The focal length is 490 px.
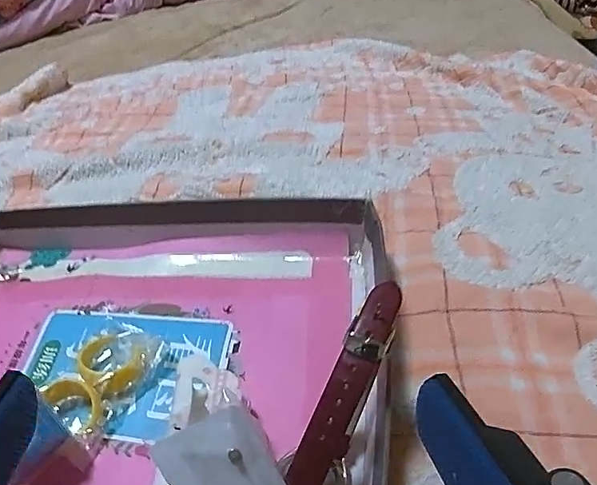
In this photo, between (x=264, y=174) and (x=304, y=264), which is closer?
(x=304, y=264)

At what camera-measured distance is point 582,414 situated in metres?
0.204

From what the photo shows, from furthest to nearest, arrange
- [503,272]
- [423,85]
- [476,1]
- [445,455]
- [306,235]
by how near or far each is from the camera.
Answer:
[476,1] > [423,85] > [306,235] > [503,272] > [445,455]

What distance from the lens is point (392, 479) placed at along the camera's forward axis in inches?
7.69

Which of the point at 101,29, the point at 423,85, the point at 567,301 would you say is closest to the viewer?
the point at 567,301

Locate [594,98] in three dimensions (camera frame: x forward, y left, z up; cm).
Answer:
(50.2, -36.7, 17.1)

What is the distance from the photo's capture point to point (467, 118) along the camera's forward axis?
48.5 cm

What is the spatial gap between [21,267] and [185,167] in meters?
0.175

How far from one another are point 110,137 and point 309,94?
0.238 metres

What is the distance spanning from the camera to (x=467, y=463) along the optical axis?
8.9 centimetres

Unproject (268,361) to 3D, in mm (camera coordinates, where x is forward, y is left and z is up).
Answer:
(257, 15, -63)

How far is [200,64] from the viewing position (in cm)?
71.2

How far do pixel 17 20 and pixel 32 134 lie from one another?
3.264 feet

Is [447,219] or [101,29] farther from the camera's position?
[101,29]

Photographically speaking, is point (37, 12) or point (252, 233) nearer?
point (252, 233)

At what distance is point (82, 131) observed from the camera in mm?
546

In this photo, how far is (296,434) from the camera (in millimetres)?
220

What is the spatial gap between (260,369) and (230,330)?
3.3 cm

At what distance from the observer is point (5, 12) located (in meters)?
1.197

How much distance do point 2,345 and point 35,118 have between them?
1.415ft

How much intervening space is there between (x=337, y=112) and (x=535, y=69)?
1.006 ft

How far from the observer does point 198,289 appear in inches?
11.95

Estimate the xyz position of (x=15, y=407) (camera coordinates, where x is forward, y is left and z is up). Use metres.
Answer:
(0.091, 0.061, -0.037)
